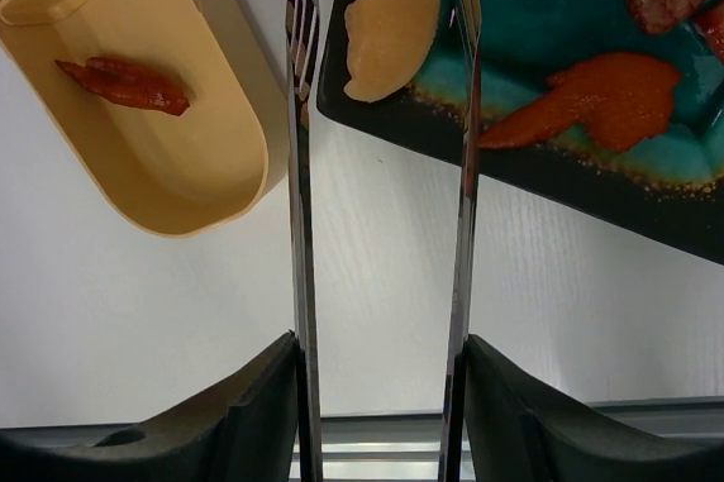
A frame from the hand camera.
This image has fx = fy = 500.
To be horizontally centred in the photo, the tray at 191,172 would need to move right.
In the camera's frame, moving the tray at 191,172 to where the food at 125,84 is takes 0.8 inches left, 1.4 inches up and 1.4 inches back.
